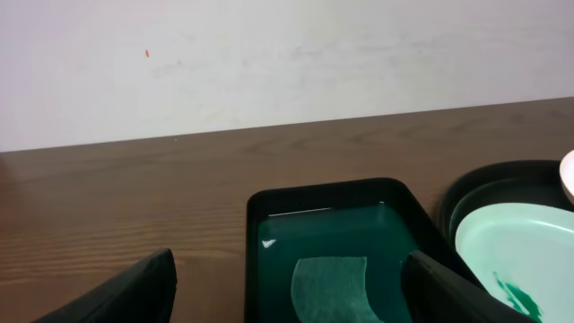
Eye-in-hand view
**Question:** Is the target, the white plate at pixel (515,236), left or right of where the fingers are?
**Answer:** Right

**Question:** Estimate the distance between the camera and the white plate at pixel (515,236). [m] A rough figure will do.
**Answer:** 0.31 m

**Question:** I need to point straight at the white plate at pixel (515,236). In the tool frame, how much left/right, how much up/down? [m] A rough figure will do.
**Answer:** 0.24 m to the right, 0.13 m down

